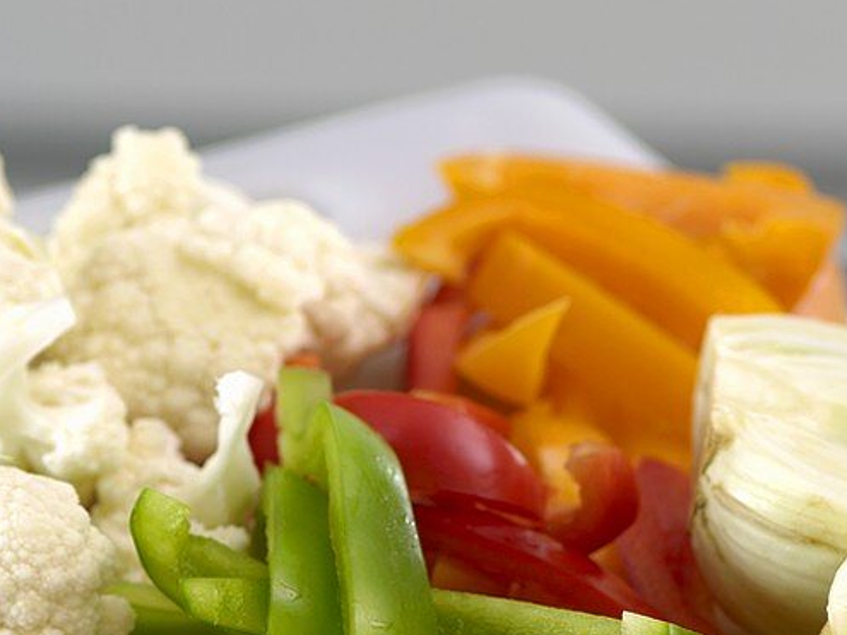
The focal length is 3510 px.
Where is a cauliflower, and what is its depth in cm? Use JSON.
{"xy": [206, 283], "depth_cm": 74.0}
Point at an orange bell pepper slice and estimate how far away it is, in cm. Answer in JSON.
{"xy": [640, 187], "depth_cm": 82.3}
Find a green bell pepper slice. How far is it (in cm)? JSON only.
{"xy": [373, 570], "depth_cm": 63.2}
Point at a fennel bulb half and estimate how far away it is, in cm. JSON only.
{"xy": [841, 457], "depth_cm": 67.7}
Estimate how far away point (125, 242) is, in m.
0.738
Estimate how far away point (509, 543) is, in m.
0.667
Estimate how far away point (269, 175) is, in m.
0.858
